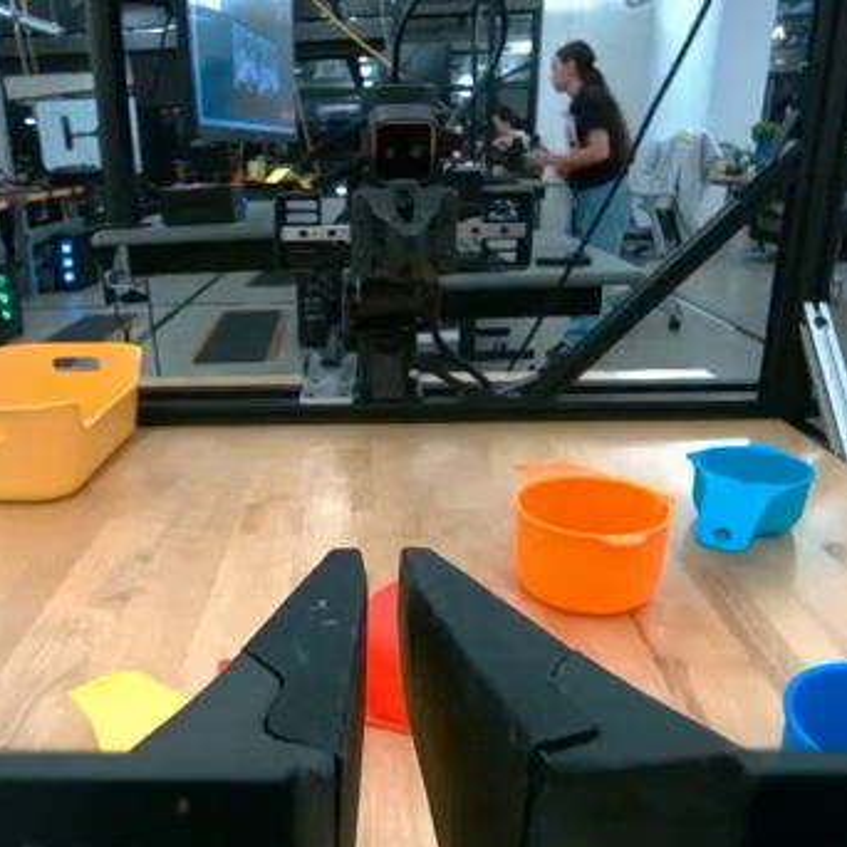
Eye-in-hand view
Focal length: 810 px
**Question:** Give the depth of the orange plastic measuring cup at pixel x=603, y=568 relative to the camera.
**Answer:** 418mm.

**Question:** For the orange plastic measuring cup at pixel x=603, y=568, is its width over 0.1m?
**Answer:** No.

